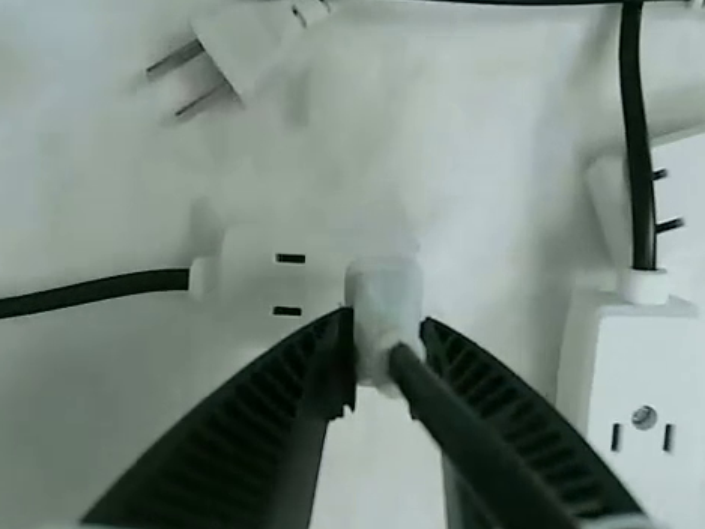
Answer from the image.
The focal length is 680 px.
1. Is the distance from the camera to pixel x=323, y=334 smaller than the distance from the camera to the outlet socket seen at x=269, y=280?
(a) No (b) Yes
b
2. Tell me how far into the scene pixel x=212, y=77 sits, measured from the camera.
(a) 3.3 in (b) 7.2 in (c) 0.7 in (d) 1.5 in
b
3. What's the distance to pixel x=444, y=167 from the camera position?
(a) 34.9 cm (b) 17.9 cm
b
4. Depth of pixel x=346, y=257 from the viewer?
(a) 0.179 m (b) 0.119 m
a
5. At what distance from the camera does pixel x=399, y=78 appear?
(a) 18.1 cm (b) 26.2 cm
a
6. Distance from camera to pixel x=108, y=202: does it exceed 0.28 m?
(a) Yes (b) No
b
